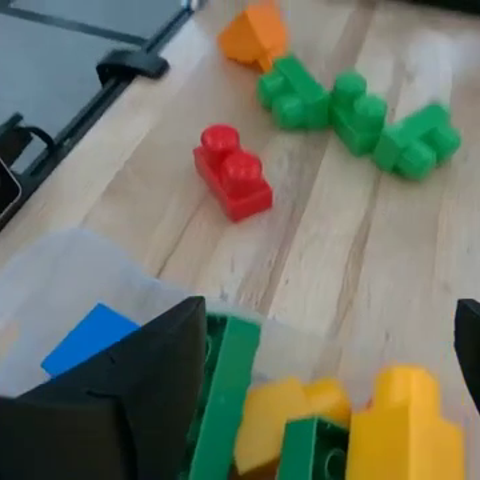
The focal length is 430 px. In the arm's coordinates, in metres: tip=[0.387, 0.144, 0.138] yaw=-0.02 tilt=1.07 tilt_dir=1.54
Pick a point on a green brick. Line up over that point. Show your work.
Green brick: pixel (315, 440)
Going straight down, the gripper lands at: (314, 414)
Offset right in the picture ≈ -0.001 m
Offset up in the picture ≈ -0.009 m
Picture right, in the arm's axes = (cos(yaw), sin(yaw)) = (cos(-0.02), sin(-0.02)) = (1.000, -0.020)
Picture up, in the arm's axes = (-sin(yaw), cos(yaw)) = (0.020, 1.000)
Move = offset right · picture right + offset up · picture up = -0.001 · (1.000, -0.020) + (-0.009) · (0.020, 1.000) = (-0.001, -0.009) m
Target = tip + move = (0.387, 0.144) + (-0.001, -0.009) = (0.386, 0.135) m
Distance to move = √((-0.001)² + (-0.009)²) = 0.009 m
Already lined up (within 0.02 m)? 0.009 < 0.02, so yes
